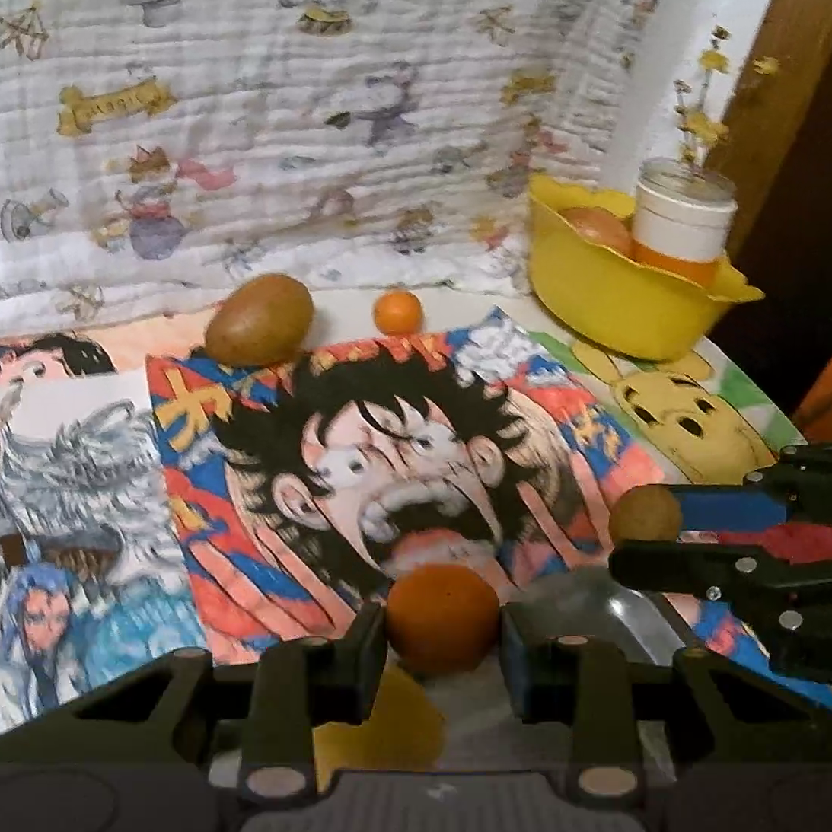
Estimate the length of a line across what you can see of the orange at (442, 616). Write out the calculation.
Actual size ≈ 3.0 cm
Edges: (442, 564), (442, 674)
Size in the image = 674 − 564 = 110 px
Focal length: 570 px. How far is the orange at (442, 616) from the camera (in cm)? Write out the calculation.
Distance = focal length × actual size / size in the image = 570 × 3.0 / 110 = 15.5 cm
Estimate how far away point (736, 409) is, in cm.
44.7
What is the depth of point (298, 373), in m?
0.337
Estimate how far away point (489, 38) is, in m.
0.313
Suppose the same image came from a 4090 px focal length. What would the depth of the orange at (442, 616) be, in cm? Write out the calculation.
Distance = focal length × actual size / size in the image = 4090 × 3.0 / 110 = 111.5 cm
